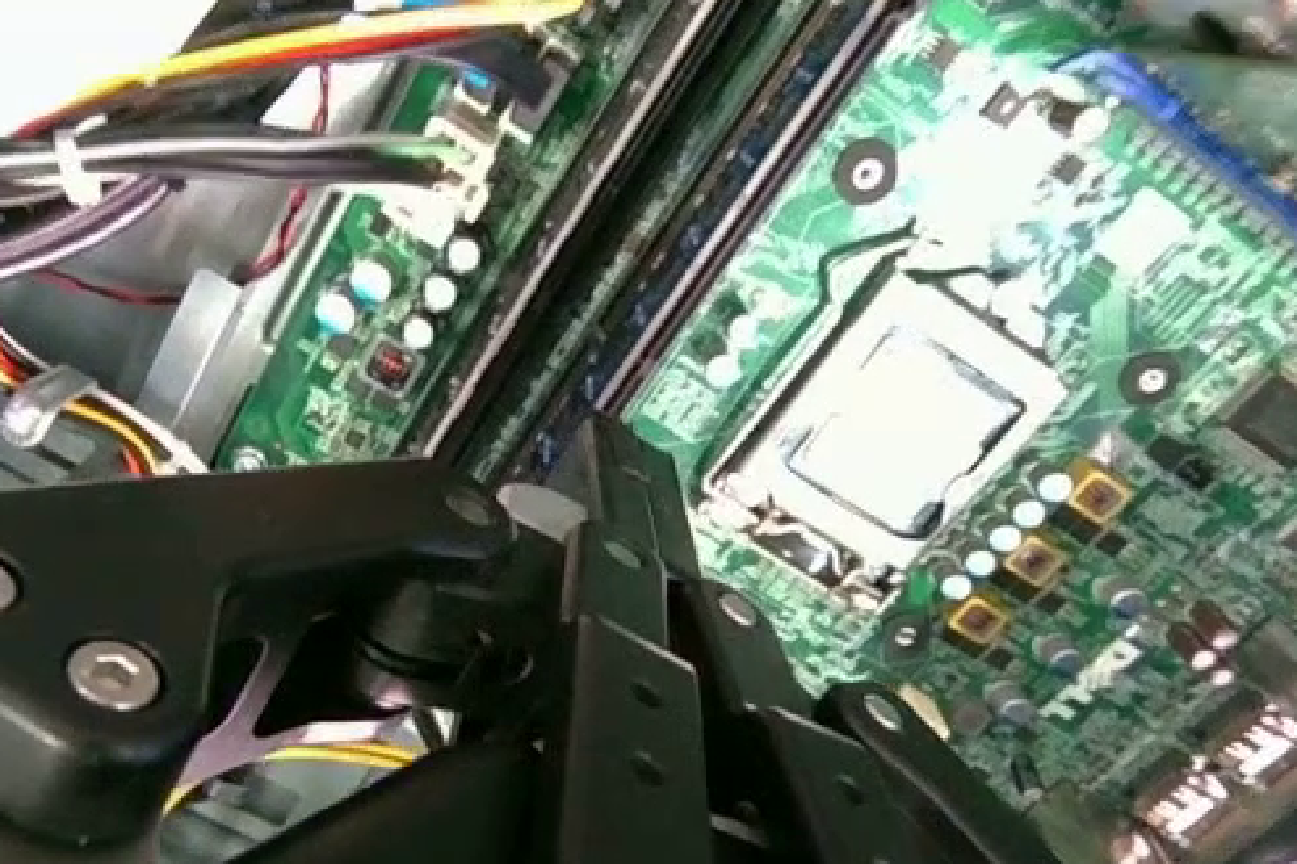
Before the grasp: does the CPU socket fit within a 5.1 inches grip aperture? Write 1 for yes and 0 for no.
1
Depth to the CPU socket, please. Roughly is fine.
8 inches.
